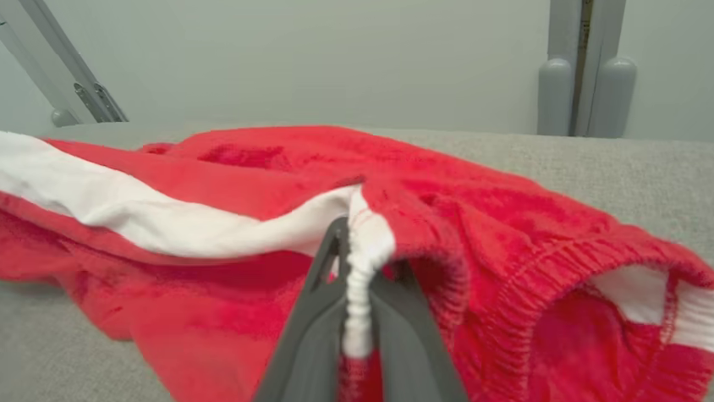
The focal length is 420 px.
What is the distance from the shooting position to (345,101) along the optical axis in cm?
69.9

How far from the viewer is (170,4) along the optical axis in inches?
27.23

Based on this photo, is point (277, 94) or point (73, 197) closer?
point (73, 197)

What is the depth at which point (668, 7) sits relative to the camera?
0.44 meters

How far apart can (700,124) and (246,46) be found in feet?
2.15

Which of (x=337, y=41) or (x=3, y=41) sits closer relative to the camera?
(x=337, y=41)

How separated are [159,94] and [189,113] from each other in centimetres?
7.2

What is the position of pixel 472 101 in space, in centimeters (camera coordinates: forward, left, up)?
(61.5, -16.9, 14.6)

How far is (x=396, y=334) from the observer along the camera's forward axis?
0.230ft

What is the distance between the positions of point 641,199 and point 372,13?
0.47 m

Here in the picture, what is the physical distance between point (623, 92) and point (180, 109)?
790 mm

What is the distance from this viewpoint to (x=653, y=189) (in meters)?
0.21

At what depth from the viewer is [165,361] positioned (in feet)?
0.56

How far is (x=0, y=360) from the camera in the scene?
0.667 feet

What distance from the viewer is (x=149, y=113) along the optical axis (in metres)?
0.92

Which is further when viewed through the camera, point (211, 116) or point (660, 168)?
point (211, 116)

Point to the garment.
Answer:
(482, 230)

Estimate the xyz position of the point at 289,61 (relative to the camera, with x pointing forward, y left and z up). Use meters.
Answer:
(0.684, 0.111, 0.230)
